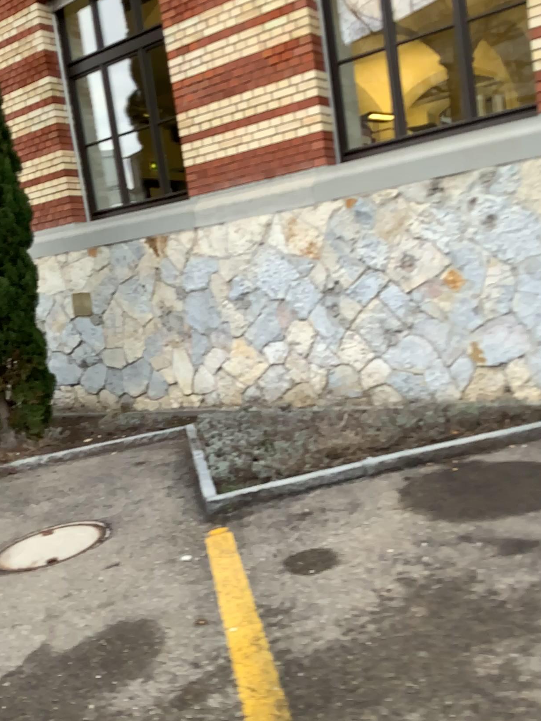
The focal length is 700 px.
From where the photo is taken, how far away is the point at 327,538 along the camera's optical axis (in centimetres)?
346

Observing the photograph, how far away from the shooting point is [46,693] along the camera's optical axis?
8.35 feet

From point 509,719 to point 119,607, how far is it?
1.75m

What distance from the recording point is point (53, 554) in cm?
390

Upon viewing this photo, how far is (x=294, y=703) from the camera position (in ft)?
7.36

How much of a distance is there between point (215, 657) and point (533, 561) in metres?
1.32

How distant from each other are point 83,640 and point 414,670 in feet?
4.48

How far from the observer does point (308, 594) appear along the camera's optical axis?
2.93 metres

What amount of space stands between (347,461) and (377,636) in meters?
2.04

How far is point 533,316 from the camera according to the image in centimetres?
497

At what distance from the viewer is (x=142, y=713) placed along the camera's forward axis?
2330 millimetres

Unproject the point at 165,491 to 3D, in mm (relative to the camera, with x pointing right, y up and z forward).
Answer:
(-705, -884, 4729)

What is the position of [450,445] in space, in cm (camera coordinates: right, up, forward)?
(115, -54, 447)

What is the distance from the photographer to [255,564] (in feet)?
10.9

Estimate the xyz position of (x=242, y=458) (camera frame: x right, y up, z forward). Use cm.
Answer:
(-19, -64, 455)

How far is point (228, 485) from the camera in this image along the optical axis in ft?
14.5

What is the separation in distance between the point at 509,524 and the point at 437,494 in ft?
1.88
